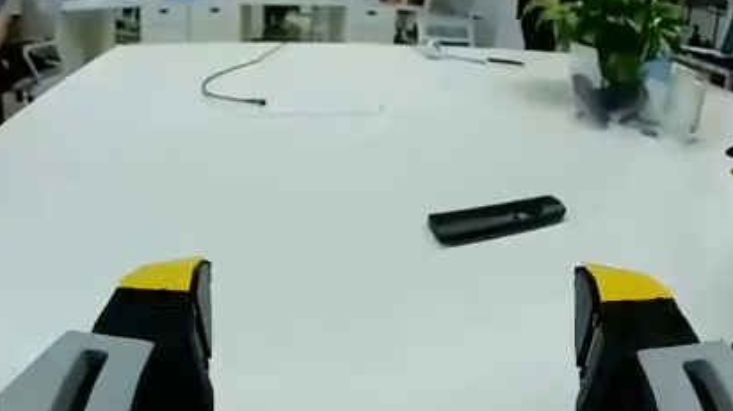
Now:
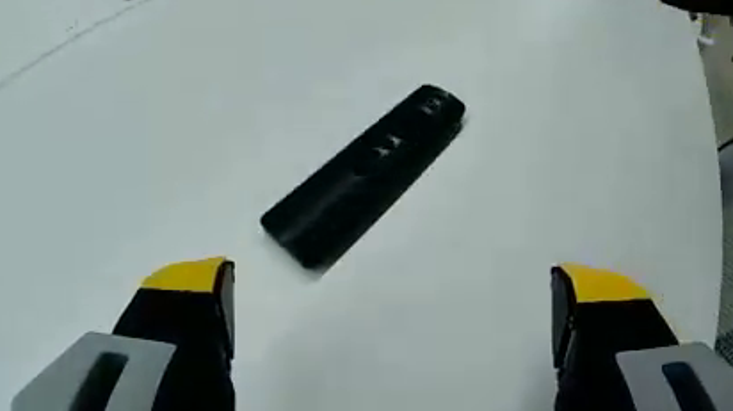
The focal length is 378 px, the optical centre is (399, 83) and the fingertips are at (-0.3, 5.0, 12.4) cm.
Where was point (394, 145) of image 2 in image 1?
[519, 215]
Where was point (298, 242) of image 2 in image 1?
[442, 234]
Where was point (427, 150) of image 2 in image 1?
[536, 224]
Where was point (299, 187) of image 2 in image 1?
[458, 211]
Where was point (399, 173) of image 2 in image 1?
[514, 226]
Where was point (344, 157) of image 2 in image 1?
[487, 209]
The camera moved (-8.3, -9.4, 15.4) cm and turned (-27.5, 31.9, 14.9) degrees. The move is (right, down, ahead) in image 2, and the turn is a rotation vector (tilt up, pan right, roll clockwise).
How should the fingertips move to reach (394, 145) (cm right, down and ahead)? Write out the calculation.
Match in image 1: (519, 215)
Lens distortion: too large to triangulate
Depth ≈ 22.0 cm
Right of the camera = (x - centre x) · depth / focal length = (394 - 399) · 22.0 / 378 = -0.3 cm
Down from the camera = (y - centre y) · depth / focal length = (145 - 83) · 22.0 / 378 = 3.6 cm
From the fingertips = (right, down, depth) - fingertips = (-0.3, 3.6, 22.0) - (-0.3, 5.0, 12.4) = (0.0, -1.4, 9.6) cm
Between the fingers? no
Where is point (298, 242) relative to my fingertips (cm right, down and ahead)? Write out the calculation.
Match in image 1: (442, 234)
Lens distortion: large, but it has little effect on this depth
With the camera's turn undone = (442, 234) rotated by (27.5, -31.9, -14.9) degrees = (237, 59)
Disparity in y = 59 - 242 = -183 px
Pixels from centre = 59 - 83 = -24 px
Depth = (focal length · move down - pixels from centre · move ahead) / disparity = (378 · (-9.4) - (-24) · 15.4) / (-183) = (-3553.2 - (-369.6)) / (-183) = -3183.6 / (-183) = 17.4 cm
Right of the camera ≈ -5.1 cm
Down from the camera ≈ 8.0 cm
From the fingertips = (right, down, depth) - fingertips = (-5.1, 8.0, 17.4) - (-0.3, 5.0, 12.4) = (-4.8, 3.0, 5.0) cm
Between the fingers? no
